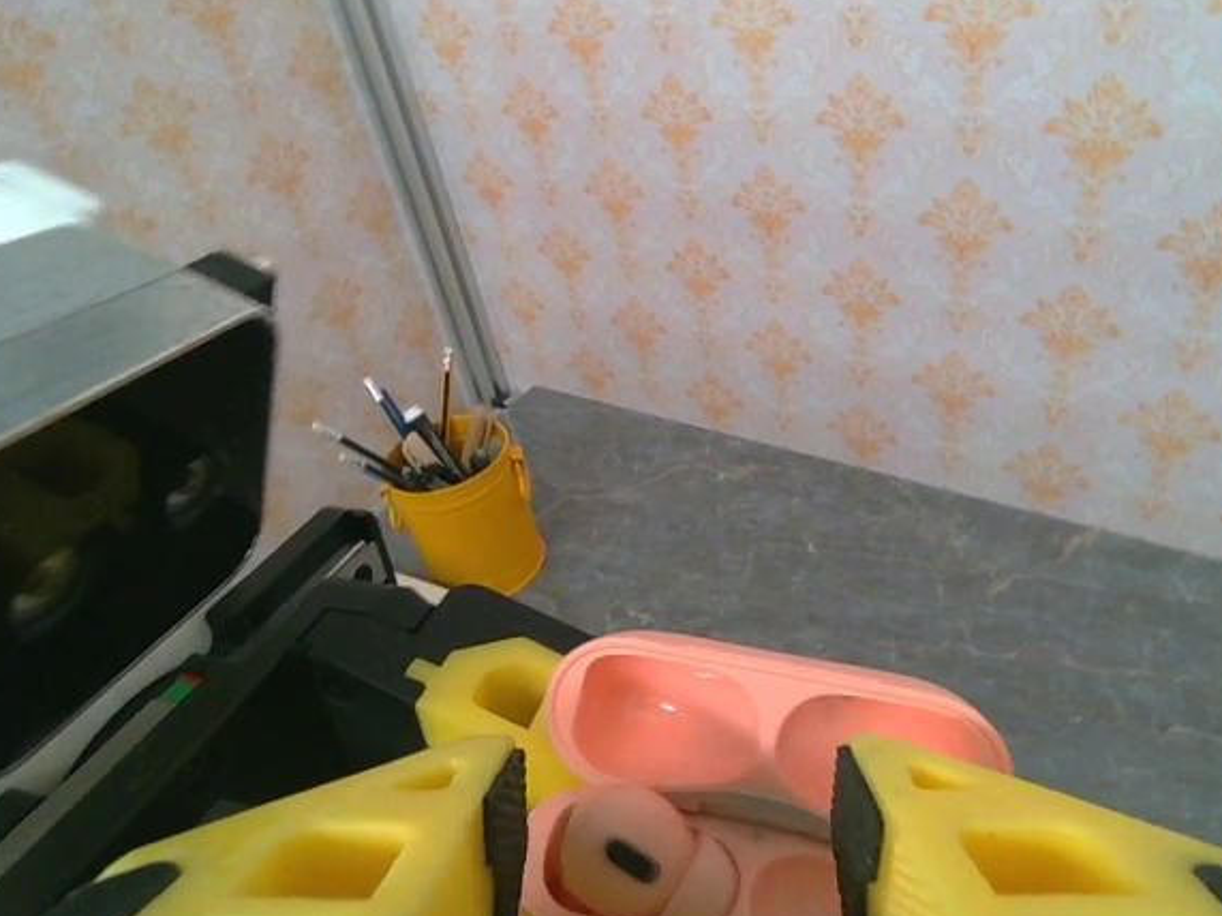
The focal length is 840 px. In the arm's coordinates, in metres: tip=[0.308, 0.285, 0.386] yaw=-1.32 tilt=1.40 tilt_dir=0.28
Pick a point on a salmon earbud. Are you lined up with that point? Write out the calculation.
Salmon earbud: pixel (636, 863)
Spot straight below the gripper: (708, 863)
Error right in the picture ~ -0.008 m
Error up in the picture ~ -0.001 m
Picture right, in the arm's axes = (cos(yaw), sin(yaw)) = (cos(-1.32), sin(-1.32)) = (0.248, -0.969)
Picture up, in the arm's axes = (-sin(yaw), cos(yaw)) = (0.969, 0.248)
Move = error right * picture right + error up * picture up = -0.008 * (0.248, -0.969) + (-0.001) * (0.969, 0.248) = (-0.003, 0.008) m
Goal = tip + move = (0.308, 0.285) + (-0.003, 0.008) = (0.305, 0.293) m
Length of the move = sqrt((-0.003)**2 + 0.008**2) = 0.009 m
Lined up (within 0.02 m)? 0.009 < 0.02, so yes
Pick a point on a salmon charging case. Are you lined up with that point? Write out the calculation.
Salmon charging case: pixel (730, 728)
Spot straight below the gripper: (708, 863)
Error right in the picture ~ 0.004 m
Error up in the picture ~ 0.015 m
Picture right, in the arm's axes = (cos(yaw), sin(yaw)) = (cos(-1.32), sin(-1.32)) = (0.248, -0.969)
Picture up, in the arm's axes = (-sin(yaw), cos(yaw)) = (0.969, 0.248)
Move = error right * picture right + error up * picture up = 0.004 * (0.248, -0.969) + 0.015 * (0.969, 0.248) = (0.016, 0.000) m
Goal = tip + move = (0.308, 0.285) + (0.016, 0.000) = (0.324, 0.285) m
Length of the move = sqrt(0.016**2 + 0.000**2) = 0.016 m
Lined up (within 0.02 m)? 0.016 < 0.02, so yes
